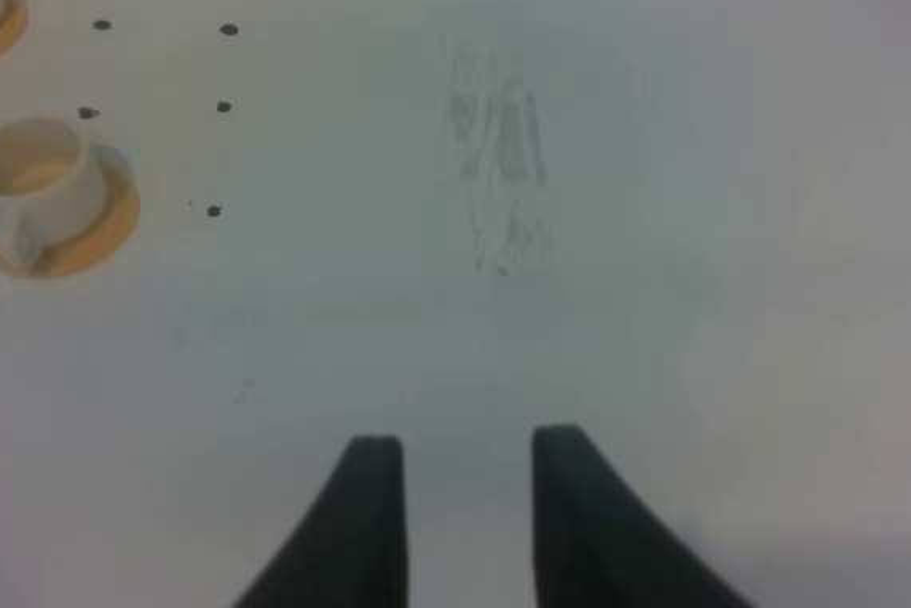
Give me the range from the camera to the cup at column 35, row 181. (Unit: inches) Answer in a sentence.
The range from the camera to the cup at column 35, row 181 is 18.1 in.
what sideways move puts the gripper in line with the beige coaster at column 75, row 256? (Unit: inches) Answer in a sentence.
The TCP must translate sideways to align with the beige coaster at column 75, row 256, by 6.3 in left.
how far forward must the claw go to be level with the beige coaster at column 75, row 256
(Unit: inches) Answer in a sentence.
The along-axis distance from the fingertips to the beige coaster at column 75, row 256 works out to 12.1 in.
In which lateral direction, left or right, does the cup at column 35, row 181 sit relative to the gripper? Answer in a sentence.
For alignment with the cup at column 35, row 181, the direction of travel is left.
